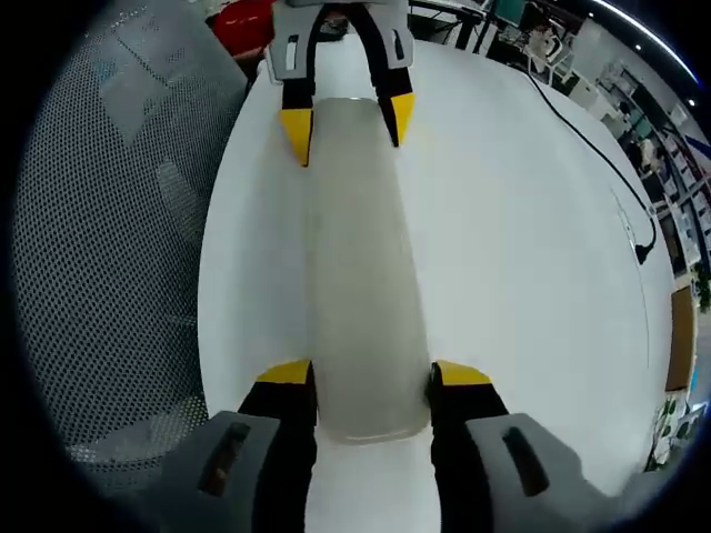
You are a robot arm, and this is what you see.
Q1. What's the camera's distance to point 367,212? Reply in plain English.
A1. From the viewpoint of this photo, point 367,212 is 0.123 metres away.

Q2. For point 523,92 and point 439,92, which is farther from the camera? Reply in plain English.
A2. Of point 523,92 and point 439,92, the one with the larger depth is point 523,92.

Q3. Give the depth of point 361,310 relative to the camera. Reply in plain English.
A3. From the lens, point 361,310 is about 0.105 metres away.

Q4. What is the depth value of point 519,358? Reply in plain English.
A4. Looking through the camera, point 519,358 is about 0.132 metres away.

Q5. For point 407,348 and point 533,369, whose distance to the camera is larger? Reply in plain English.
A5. Of the pair point 407,348 and point 533,369, the one farther out is point 533,369.

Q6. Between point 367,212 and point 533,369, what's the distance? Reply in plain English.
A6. The estimated distance from point 533,369 to point 367,212 is 0.164 metres.

